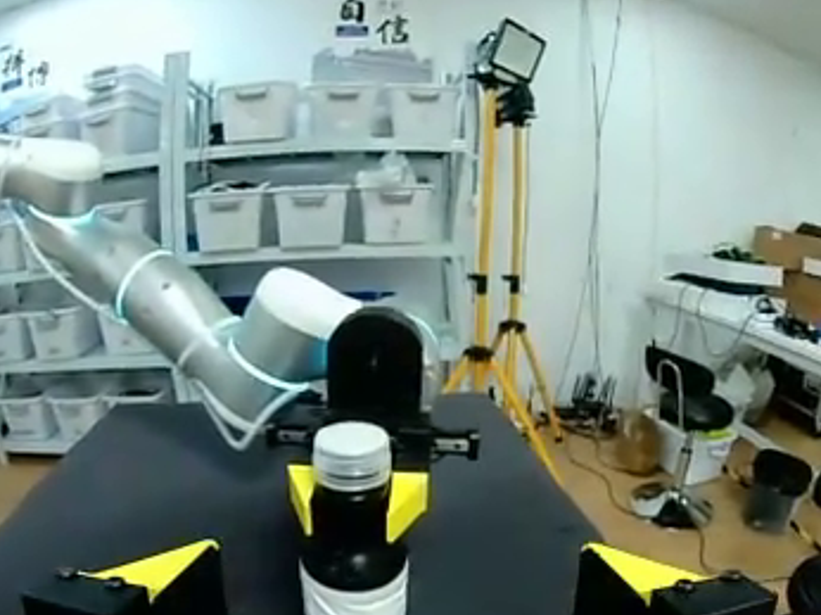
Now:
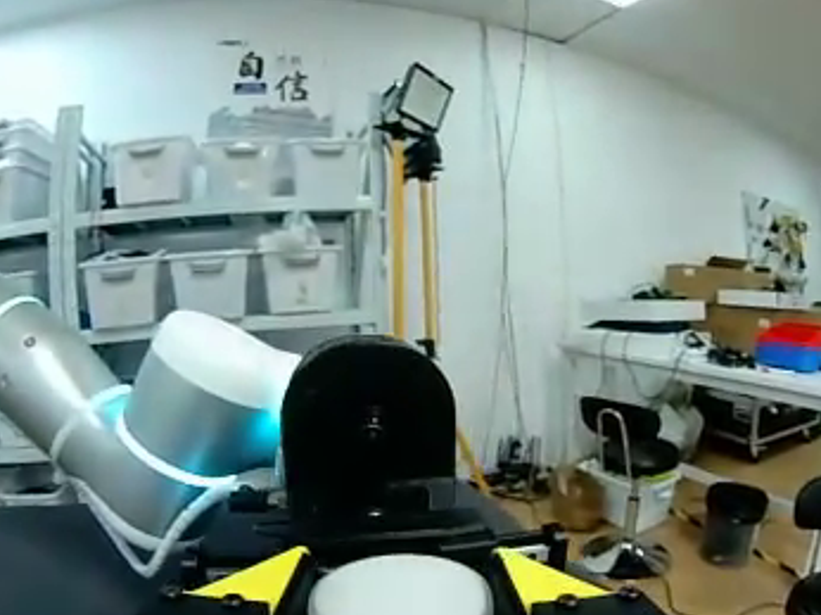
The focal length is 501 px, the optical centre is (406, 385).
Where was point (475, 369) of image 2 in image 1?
[559, 307]
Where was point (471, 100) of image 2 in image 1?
[569, 47]
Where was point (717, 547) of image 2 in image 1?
[756, 512]
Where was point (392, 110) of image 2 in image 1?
[485, 61]
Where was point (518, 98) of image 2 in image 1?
[614, 50]
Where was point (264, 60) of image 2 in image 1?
[365, 4]
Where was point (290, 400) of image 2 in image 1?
[331, 343]
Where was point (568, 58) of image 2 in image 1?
[667, 10]
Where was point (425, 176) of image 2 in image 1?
[519, 122]
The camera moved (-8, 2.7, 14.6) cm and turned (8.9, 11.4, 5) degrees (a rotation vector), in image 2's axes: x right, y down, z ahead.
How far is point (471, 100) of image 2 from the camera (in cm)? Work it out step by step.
Same point in image 1: (569, 47)
Lens distortion: too large to triangulate
Estimated depth ≈ 214.8 cm
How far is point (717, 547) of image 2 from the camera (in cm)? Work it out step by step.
Same point in image 1: (756, 512)
Lens distortion: too large to triangulate
Estimated depth ≈ 152.7 cm
